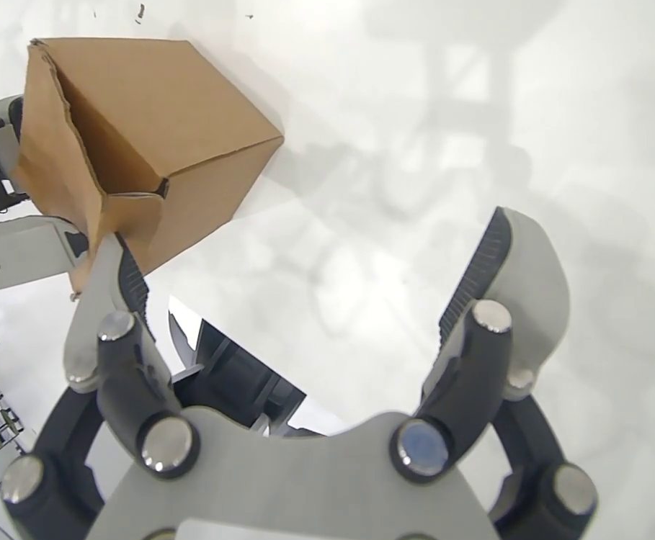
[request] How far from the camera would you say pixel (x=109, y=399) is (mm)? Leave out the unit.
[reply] 68
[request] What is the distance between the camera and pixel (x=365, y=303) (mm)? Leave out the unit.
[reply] 207
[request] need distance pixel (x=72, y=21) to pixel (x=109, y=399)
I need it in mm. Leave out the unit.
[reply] 254
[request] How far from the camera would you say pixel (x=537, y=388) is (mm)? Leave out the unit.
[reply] 192
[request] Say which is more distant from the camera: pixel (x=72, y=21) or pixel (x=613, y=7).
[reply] pixel (x=72, y=21)
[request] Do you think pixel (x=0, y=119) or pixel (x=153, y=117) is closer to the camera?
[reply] pixel (x=153, y=117)
